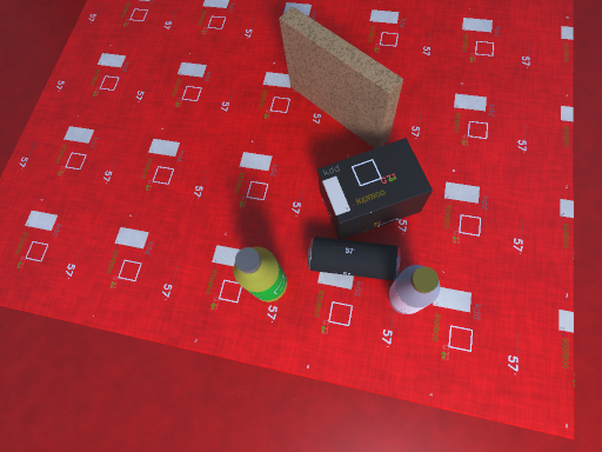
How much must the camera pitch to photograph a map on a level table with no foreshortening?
19 degrees
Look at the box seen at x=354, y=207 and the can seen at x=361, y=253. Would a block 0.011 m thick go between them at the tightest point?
no
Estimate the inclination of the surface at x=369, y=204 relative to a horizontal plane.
1 degree
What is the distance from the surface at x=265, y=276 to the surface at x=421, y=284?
0.191 m
